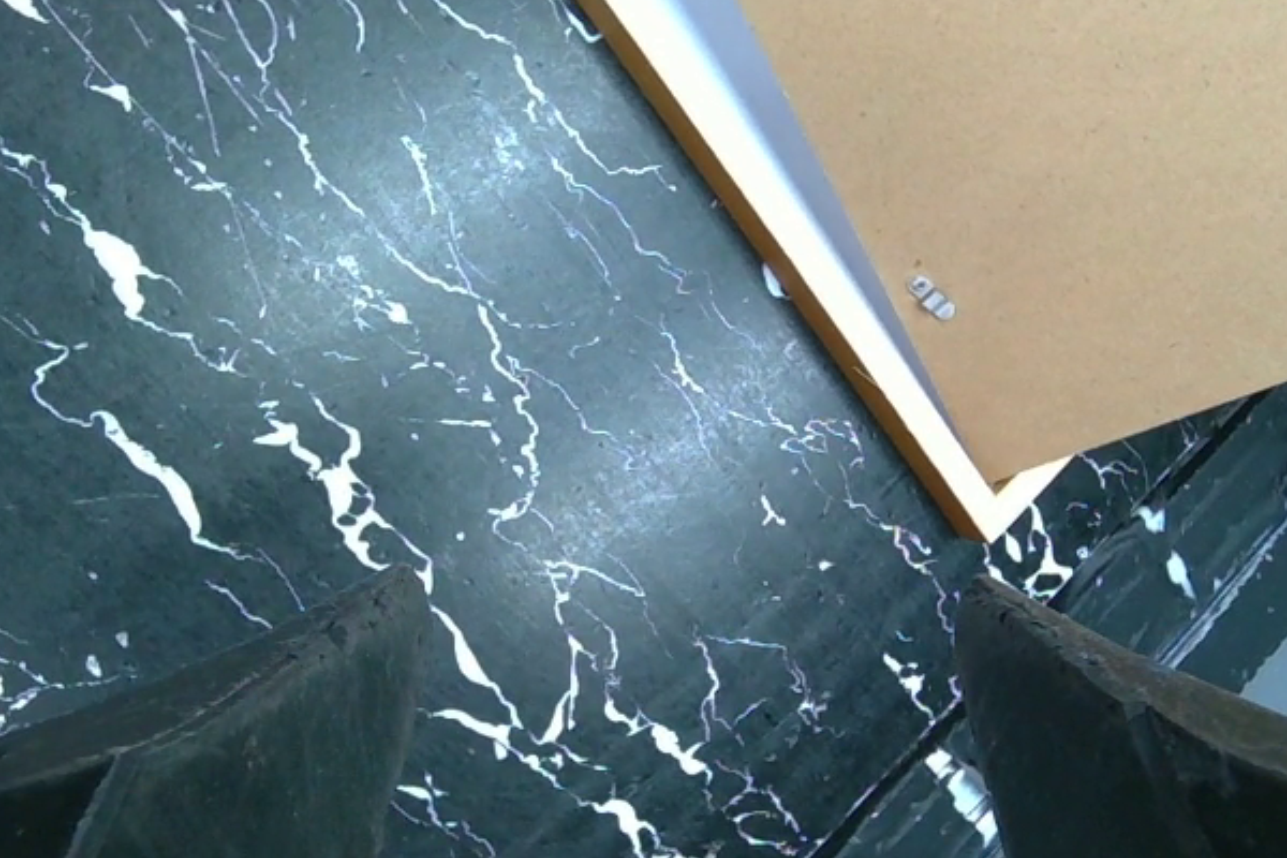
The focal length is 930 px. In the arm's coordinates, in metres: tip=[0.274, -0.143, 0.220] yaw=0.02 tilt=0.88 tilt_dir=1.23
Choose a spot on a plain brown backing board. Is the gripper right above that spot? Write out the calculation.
Plain brown backing board: pixel (1172, 146)
Spot straight below the gripper: (479, 486)
Error right in the image: about 0.219 m
Error up in the image: about 0.119 m
Image right, in the arm's axes = (cos(yaw), sin(yaw)) = (cos(0.02), sin(0.02)) = (1.000, 0.020)
Image up, in the arm's axes = (-sin(yaw), cos(yaw)) = (-0.020, 1.000)
Move = error right * image right + error up * image up = 0.219 * (1.000, 0.020) + 0.119 * (-0.020, 1.000) = (0.217, 0.123) m
Target = tip + move = (0.274, -0.143) + (0.217, 0.123) = (0.491, -0.020) m
Distance to move = sqrt(0.217^2 + 0.123^2) = 0.249 m
Lined up (within 0.02 m)? 0.249 >= 0.02, so no
